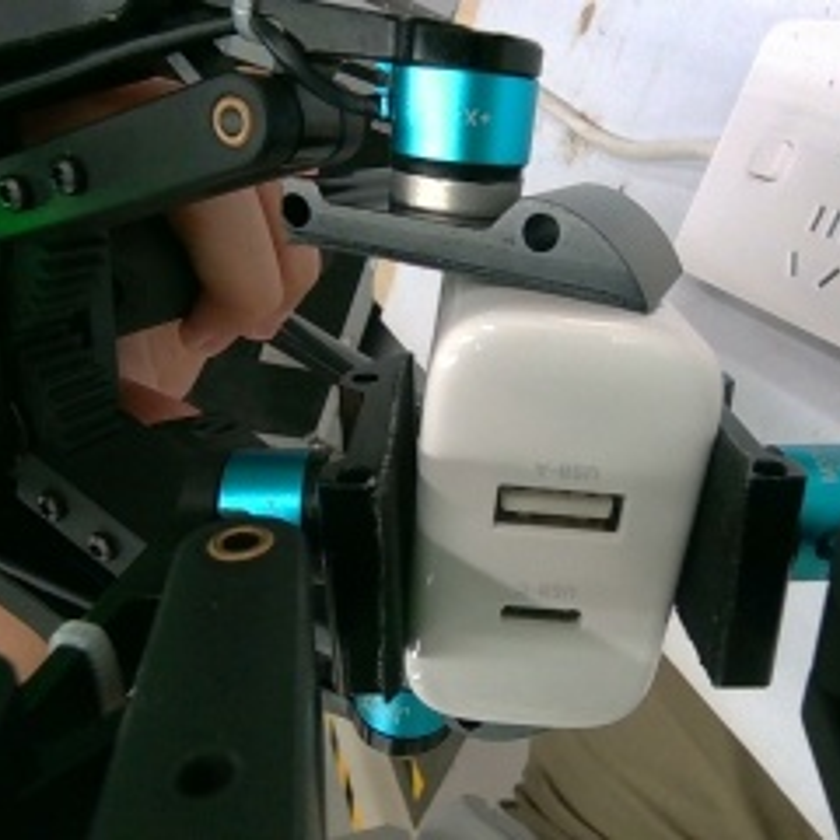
Verify: width of the white plug adapter > 2.4 inches? Answer in JSON. Answer: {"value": false}
